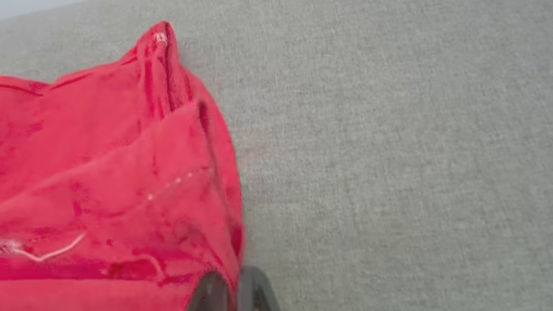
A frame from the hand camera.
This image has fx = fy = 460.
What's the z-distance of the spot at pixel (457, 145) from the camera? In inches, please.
9
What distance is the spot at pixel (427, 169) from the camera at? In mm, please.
214
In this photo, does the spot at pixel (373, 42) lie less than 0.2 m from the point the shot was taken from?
no
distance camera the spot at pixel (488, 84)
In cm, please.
24
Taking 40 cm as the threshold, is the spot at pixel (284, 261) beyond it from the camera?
no
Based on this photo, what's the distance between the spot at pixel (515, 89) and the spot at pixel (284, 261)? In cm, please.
14
